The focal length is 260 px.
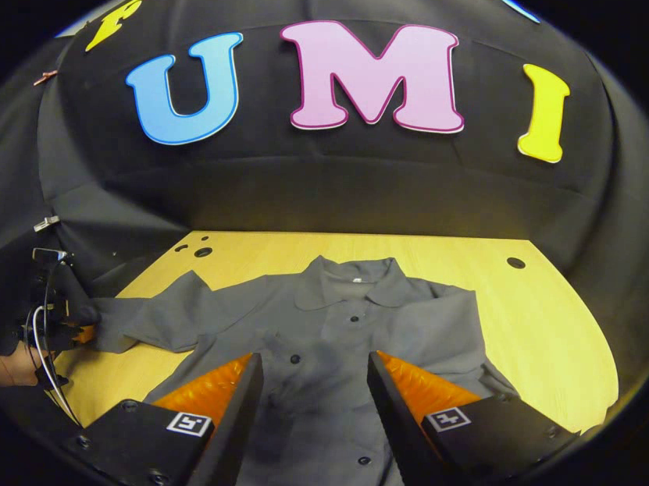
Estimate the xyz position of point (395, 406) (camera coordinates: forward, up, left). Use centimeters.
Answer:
(8.2, -7.8, -3.2)

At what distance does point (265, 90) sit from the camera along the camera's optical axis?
1.377 ft

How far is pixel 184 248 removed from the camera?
682 millimetres

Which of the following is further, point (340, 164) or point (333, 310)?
point (340, 164)

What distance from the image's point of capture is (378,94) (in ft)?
1.335

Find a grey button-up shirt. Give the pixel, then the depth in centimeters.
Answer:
(337, 330), 38.1 centimeters

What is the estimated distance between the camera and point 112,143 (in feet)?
1.517

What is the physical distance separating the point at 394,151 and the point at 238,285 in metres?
0.469

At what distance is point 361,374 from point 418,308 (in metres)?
0.162

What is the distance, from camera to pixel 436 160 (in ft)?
1.621

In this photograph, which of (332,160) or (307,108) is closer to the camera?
(307,108)

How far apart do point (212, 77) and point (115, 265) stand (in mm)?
745

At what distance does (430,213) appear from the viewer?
23.81 inches

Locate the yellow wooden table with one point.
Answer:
(547, 314)

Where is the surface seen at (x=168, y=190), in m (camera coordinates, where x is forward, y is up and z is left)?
(0.607, 0.176, 0.445)

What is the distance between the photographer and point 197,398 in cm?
8.2

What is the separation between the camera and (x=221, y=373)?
110 millimetres

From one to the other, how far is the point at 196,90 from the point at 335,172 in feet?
1.301
